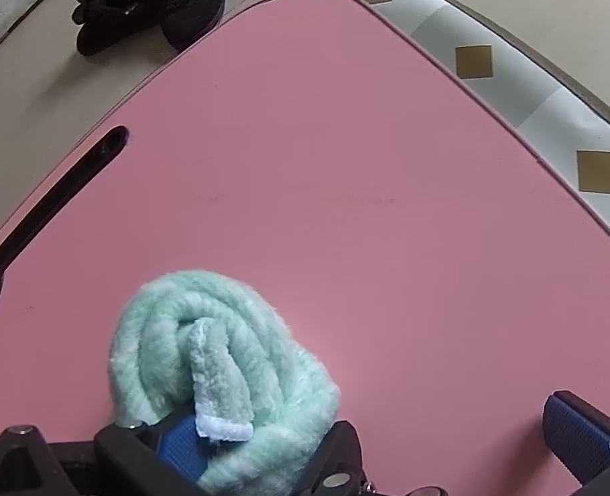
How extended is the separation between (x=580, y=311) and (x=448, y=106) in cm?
10.2

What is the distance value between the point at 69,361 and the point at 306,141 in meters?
0.162

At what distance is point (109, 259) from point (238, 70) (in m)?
0.121

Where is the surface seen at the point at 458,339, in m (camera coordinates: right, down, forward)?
(0.052, 0.031, 0.163)

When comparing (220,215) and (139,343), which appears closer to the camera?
(139,343)

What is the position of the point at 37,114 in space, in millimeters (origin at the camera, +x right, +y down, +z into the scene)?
(-560, -276, 901)

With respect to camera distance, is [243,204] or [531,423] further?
[243,204]

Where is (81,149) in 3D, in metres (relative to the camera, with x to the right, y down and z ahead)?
(-0.146, -0.064, 0.298)

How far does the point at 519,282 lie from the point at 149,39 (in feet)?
2.778

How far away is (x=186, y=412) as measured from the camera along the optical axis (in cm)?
11.3

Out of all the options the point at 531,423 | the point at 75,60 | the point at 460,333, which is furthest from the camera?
the point at 75,60

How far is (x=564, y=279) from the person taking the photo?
15.5 centimetres

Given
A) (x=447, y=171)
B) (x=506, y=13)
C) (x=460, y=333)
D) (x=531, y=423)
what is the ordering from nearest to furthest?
(x=531, y=423)
(x=460, y=333)
(x=447, y=171)
(x=506, y=13)

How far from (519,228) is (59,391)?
23.0 cm

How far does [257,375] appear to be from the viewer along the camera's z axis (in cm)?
12.5

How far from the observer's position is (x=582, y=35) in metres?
0.494

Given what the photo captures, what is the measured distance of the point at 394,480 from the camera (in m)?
0.153

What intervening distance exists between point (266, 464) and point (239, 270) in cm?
10.7

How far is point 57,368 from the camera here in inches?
9.30

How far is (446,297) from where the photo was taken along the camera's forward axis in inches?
6.69

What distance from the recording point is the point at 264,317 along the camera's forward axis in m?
0.133

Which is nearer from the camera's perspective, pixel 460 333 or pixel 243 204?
pixel 460 333

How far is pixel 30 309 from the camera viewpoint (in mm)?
263
